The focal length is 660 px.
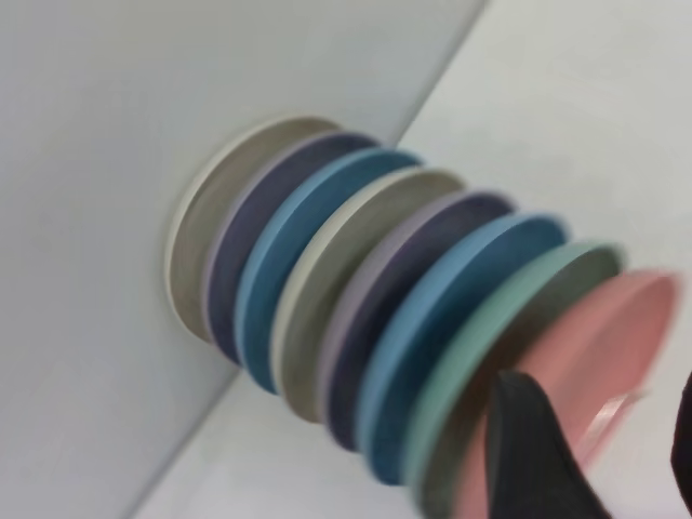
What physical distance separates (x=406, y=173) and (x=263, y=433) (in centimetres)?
28.7

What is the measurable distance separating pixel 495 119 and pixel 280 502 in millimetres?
377

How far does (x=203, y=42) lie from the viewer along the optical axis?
405 mm

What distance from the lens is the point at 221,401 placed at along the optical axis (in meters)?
0.610

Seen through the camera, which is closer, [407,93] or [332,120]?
[332,120]

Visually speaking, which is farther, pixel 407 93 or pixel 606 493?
pixel 407 93

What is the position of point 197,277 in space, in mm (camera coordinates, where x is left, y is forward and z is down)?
(106, 452, 7)

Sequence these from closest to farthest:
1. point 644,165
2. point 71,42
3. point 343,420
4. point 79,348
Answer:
point 71,42 < point 343,420 < point 79,348 < point 644,165

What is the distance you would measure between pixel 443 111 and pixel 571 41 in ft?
0.397

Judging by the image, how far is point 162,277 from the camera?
47.1cm

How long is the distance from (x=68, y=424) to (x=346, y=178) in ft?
0.879

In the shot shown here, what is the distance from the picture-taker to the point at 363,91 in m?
0.540

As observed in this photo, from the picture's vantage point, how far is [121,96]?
381mm

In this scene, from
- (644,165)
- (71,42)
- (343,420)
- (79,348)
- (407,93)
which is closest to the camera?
(71,42)

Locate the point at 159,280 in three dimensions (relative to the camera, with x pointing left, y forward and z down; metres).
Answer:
(0.138, 0.471, 0.009)

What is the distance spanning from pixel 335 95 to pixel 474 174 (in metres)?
0.143

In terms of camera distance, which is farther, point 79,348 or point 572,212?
point 572,212

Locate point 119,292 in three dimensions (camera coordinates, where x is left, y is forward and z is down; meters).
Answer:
(0.158, 0.451, 0.017)

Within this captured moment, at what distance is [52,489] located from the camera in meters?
0.500

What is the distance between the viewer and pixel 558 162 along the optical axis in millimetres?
549

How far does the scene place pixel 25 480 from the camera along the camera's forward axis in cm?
47.4

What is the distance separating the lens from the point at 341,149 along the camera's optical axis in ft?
1.473

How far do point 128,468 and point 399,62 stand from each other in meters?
0.408
